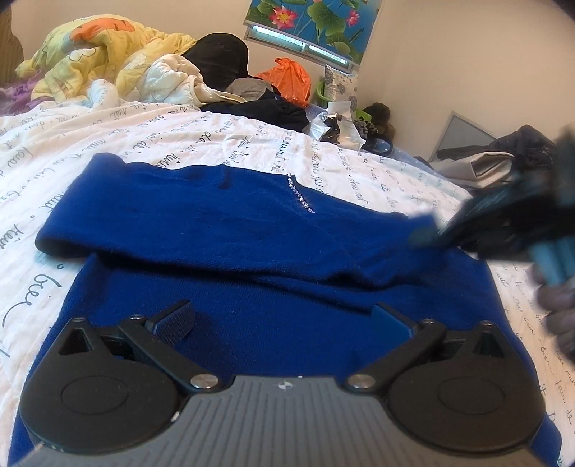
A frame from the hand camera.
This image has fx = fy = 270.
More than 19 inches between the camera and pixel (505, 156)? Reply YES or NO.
YES
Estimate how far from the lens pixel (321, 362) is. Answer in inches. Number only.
5.6
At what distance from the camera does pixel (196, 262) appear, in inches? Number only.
6.6
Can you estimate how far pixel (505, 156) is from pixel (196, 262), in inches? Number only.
73.1
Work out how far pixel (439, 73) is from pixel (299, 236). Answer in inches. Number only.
109.2
